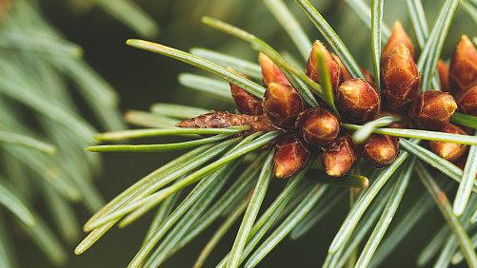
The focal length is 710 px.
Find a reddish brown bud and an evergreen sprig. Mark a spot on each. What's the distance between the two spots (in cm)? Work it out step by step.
Reddish brown bud: at (228, 122), depth ≈ 8.9 cm
Evergreen sprig: at (435, 175), depth ≈ 9.8 cm
Gap in the image plane ≈ 2.8 cm
Depth gap = 9.8 - 8.9 = 0.9 cm
Total distance = √(gap in the image plane² + depth gap²) = √(2.8² + 0.9²) = 2.9 cm
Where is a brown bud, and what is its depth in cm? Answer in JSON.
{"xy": [399, 78], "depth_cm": 8.9}
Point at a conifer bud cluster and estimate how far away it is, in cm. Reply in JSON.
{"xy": [361, 106], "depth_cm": 8.7}
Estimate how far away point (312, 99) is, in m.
0.088
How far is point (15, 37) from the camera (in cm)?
13.0
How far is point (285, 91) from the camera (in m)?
0.086
